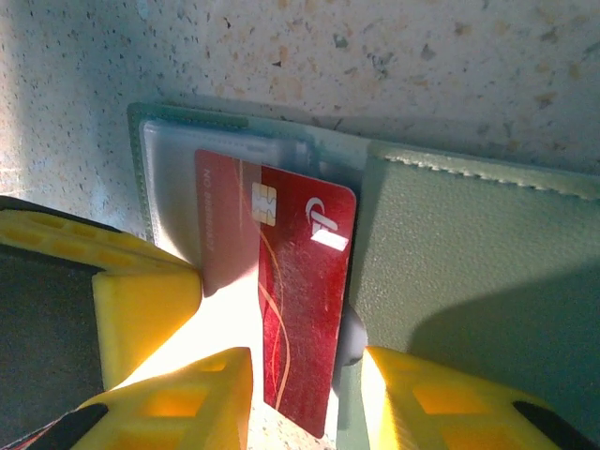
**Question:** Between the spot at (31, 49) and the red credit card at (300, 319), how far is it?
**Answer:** 20.2 cm.

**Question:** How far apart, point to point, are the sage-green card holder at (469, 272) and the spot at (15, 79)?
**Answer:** 26.5 cm.

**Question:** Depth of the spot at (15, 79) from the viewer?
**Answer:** 21.5 cm.

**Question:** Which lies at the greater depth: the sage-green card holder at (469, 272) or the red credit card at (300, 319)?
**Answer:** The red credit card.

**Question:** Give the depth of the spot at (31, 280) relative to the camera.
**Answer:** 8.7 cm.

